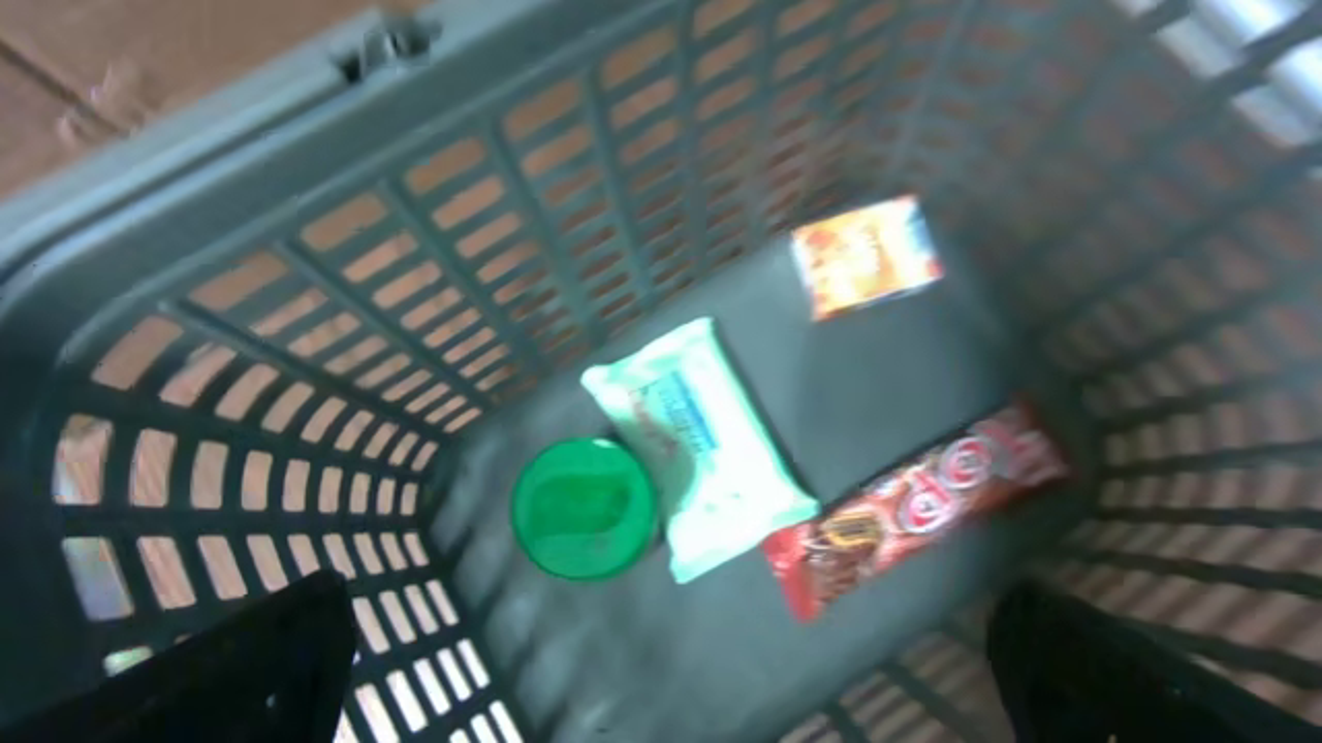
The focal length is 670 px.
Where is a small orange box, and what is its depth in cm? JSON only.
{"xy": [864, 252], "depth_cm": 39.8}
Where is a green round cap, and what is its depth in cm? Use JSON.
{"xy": [585, 508], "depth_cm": 30.5}
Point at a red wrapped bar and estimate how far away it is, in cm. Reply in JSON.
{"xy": [922, 506], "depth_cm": 36.6}
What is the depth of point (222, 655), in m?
0.072
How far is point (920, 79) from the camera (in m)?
0.310
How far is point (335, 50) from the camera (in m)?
0.164
